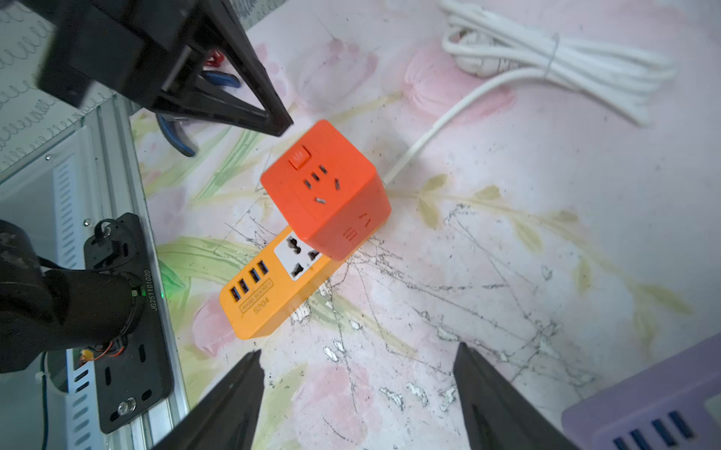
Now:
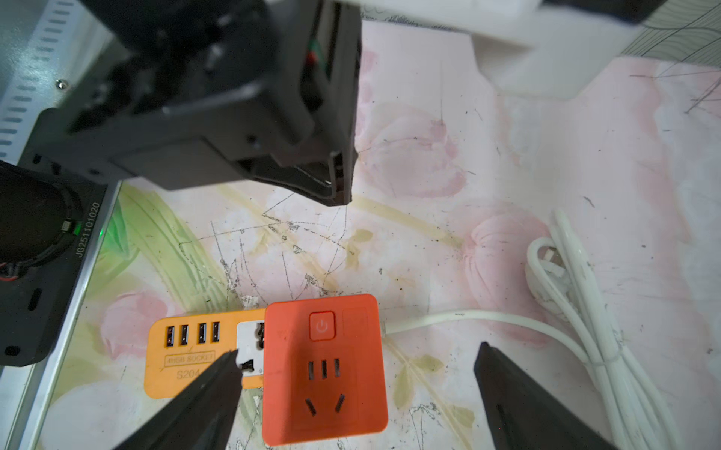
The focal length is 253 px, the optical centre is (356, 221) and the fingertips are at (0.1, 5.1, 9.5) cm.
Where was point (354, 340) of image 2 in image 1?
[325, 147]
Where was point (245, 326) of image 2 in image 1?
[280, 247]
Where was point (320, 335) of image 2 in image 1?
[300, 160]
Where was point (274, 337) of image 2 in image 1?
[274, 188]
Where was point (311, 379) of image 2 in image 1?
[310, 188]
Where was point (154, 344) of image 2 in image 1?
[228, 306]
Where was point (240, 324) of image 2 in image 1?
[276, 249]
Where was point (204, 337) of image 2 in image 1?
[257, 276]
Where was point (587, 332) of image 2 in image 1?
[523, 52]
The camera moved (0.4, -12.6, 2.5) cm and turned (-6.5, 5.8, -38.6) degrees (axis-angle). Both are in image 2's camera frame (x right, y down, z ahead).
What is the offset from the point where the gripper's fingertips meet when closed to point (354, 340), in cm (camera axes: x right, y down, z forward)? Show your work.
In image 1: (325, 147)
Lens distortion: small
Without the rotation = (325, 147) rotated by (6.5, -5.8, 38.6) degrees = (364, 104)
Parallax in y = 104 - 340 = -236 px
Pixels from centre = 104 - 221 = -117 px
Depth = (focal length * move down - pixels from centre * move ahead) / parallax = (253 * (-12.6) - (-117) * 2.5) / (-236) = (-3187.8 - (-292.5)) / (-236) = -2895.3 / (-236) = 12.3 cm
Right of the camera ~ -0.1 cm
Down from the camera ~ 5.4 cm
From the fingertips = (right, down, depth) - fingertips = (-0.1, 5.4, 12.3) - (0.1, 5.1, 9.5) = (-0.2, 0.3, 2.8) cm
Between the fingers? no
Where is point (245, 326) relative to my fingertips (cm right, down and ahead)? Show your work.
In image 1: (280, 247)
Lens distortion: small
Without the rotation = (280, 247) rotated by (6.5, -5.8, 38.6) degrees = (262, 157)
Parallax in y = 157 - 326 = -169 px
Pixels from centre = 157 - 221 = -64 px
Depth = (focal length * move down - pixels from centre * move ahead) / parallax = (253 * (-12.6) - (-64) * 2.5) / (-169) = (-3187.8 - (-160)) / (-169) = -3027.8 / (-169) = 17.9 cm
Right of the camera ~ -7.9 cm
Down from the camera ~ 7.0 cm
From the fingertips = (right, down, depth) - fingertips = (-7.9, 7.0, 17.9) - (0.1, 5.1, 9.5) = (-8.0, 1.9, 8.4) cm
Between the fingers? no
